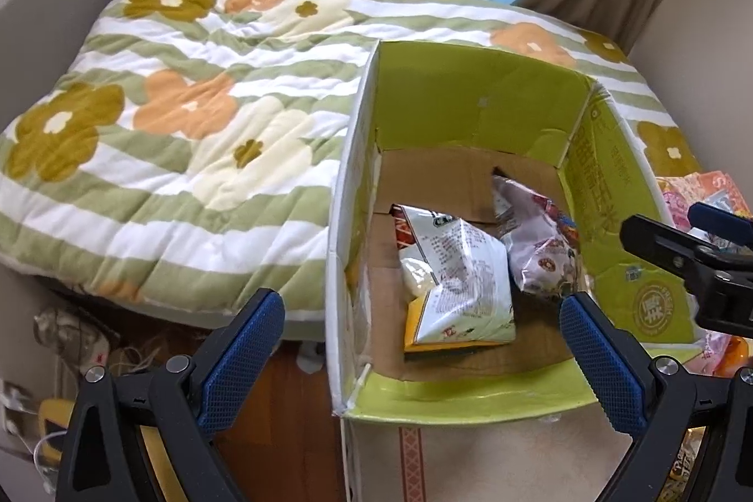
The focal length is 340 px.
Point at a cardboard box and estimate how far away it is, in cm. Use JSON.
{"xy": [440, 114], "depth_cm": 38.0}
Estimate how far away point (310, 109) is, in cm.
69.9
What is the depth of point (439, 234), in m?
0.262
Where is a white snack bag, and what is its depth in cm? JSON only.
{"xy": [456, 274], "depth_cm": 24.2}
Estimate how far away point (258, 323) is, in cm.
9.4
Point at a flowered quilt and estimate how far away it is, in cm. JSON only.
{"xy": [172, 175], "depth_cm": 53.7}
